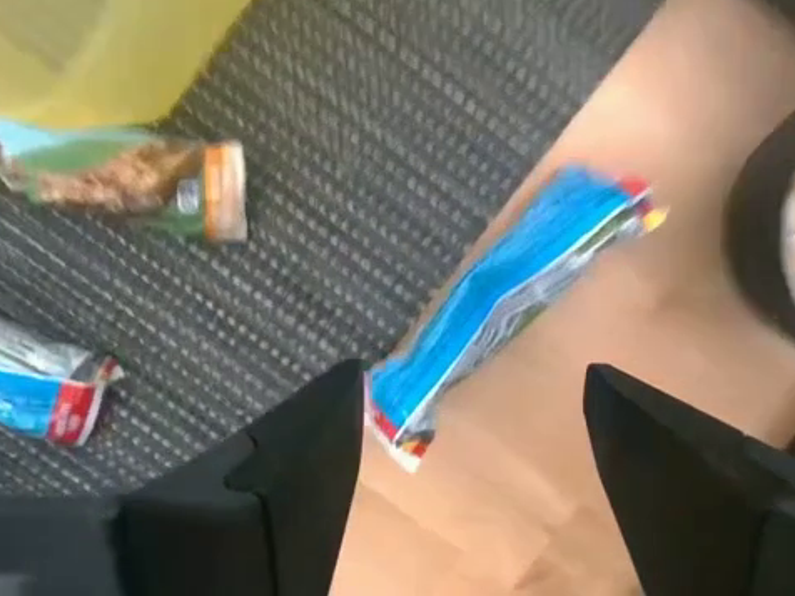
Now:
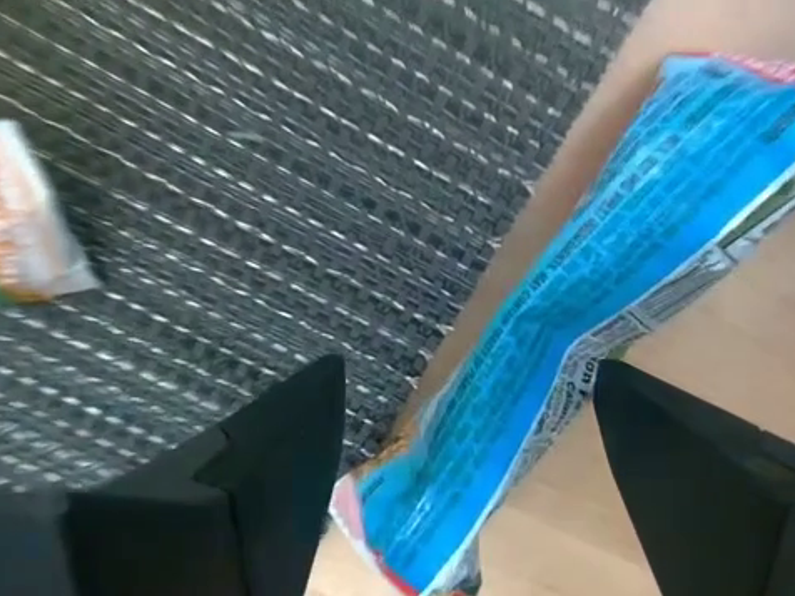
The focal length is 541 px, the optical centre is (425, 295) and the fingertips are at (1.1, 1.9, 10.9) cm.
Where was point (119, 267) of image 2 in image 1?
[258, 231]
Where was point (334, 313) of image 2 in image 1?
[372, 275]
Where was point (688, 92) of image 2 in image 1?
[567, 181]
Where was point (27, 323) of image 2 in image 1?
[199, 254]
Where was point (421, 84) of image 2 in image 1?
[439, 161]
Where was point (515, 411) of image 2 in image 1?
[461, 330]
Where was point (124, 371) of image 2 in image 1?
[245, 291]
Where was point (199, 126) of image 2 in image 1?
[320, 164]
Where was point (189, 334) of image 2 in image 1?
[287, 276]
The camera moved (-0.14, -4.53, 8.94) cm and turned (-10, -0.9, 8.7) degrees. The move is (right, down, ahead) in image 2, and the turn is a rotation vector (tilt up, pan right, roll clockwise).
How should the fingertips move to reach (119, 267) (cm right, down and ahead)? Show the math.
Match in image 1: (258, 231)
Lens distortion: small
Corrected for the turn = (258, 231) rotated by (10, 0.9, -8.7) degrees = (247, 160)
Shift in x = 247 − 119 = 128 px
Pixels from centre = 247 − 425 = -178 px
Depth = (focal length × move right − pixels from centre × move ahead) ÷ shift = (541 × (-0.14) − (-178) × 8.94) ÷ 128 = (-75.74 − (-1591.32)) ÷ 128 = 1515.58 ÷ 128 = 11.8 cm
Right of the camera = (x − centre x) × depth ÷ focal length = (119 − 425) × 11.8 ÷ 541 = -6.7 cm
Down from the camera = (y − centre y) × depth ÷ focal length = (267 − 295) × 11.8 ÷ 541 = -0.6 cm
Offset = (right, down, depth) − fingertips = (-6.7, -0.6, 11.8) − (1.1, 1.9, 10.9) = (-7.8, -2.5, 0.9) cm
Would closing now pinch that exact spot? no
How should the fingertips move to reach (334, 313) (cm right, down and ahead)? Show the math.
Match in image 1: (372, 275)
Lens distortion: small
Corrected for the turn = (372, 275) rotated by (10, 0.9, -8.7) degrees = (370, 187)
Shift in y = 187 − 313 = -126 px
Pixels from centre = 187 − 295 = -108 px
Depth = (focal length × move down − pixels from centre × move ahead) ÷ shift = (541 × (-4.53) − (-108) × 8.94) ÷ (-126) = (-2450.73 − (-965.52)) ÷ (-126) = -1485.21 ÷ (-126) = 11.8 cm
Right of the camera = (x − centre x) × depth ÷ focal length = (334 − 425) × 11.8 ÷ 541 = -2.0 cm
Down from the camera = (y − centre y) × depth ÷ focal length = (313 − 295) × 11.8 ÷ 541 = 0.4 cm
Offset = (right, down, depth) − fingertips = (-2.0, 0.4, 11.8) − (1.1, 1.9, 10.9) = (-3.1, -1.5, 0.9) cm
Would closing now pinch that exact spot? maybe
